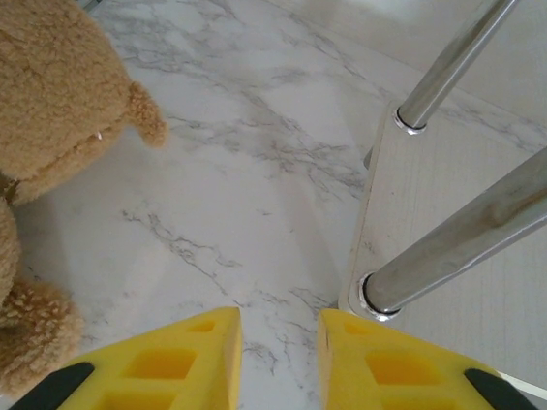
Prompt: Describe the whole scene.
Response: A fuzzy brown plush toy is partly in view on the left, on a white marble-patterned surface with grey veins. On the right, shiny metal poles are attached to a pale board. Two yellow gripper fingers reach in from the bottom edge.

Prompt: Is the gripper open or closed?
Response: The gripper is open, with a gap between its two fingers.

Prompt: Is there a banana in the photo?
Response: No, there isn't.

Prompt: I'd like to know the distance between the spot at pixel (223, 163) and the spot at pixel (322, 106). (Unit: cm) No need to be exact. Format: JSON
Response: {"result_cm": 13}

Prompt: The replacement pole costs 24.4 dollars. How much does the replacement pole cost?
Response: 24.4 dollars

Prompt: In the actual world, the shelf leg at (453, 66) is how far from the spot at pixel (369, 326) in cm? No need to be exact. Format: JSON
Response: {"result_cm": 24}

